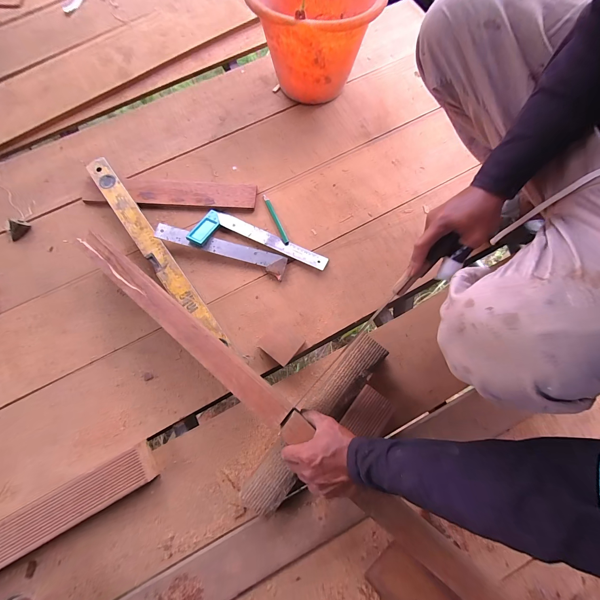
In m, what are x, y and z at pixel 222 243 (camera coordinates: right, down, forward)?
(-0.176, -0.130, 0.609)

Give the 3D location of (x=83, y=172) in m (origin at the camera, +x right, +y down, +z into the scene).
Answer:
(-0.533, -0.315, 0.655)

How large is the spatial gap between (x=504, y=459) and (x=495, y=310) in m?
0.156

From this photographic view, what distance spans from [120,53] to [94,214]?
0.487 meters

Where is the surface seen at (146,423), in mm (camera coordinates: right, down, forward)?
(-306, 248, 533)

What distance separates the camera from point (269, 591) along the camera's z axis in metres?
0.470

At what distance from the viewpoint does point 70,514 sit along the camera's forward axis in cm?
46.3

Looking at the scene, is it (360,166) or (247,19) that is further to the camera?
(247,19)

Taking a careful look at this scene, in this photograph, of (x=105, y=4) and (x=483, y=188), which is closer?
(x=483, y=188)

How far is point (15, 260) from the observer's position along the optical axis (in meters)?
0.607

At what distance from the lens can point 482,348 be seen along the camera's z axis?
238 millimetres

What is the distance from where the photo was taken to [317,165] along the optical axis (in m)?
0.676

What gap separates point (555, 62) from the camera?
1.022 ft

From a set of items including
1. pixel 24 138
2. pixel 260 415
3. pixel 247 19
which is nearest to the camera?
pixel 260 415

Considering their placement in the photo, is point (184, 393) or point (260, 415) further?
point (184, 393)

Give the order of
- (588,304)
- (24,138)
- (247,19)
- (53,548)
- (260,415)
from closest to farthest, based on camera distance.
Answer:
(588,304) < (260,415) < (53,548) < (24,138) < (247,19)

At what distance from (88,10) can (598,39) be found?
1.184 metres

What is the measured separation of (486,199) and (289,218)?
15.71 inches

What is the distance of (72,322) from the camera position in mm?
583

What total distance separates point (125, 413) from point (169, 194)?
496mm

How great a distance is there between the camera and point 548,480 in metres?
0.222

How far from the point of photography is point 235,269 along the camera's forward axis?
2.001 ft

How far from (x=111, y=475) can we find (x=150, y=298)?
326mm
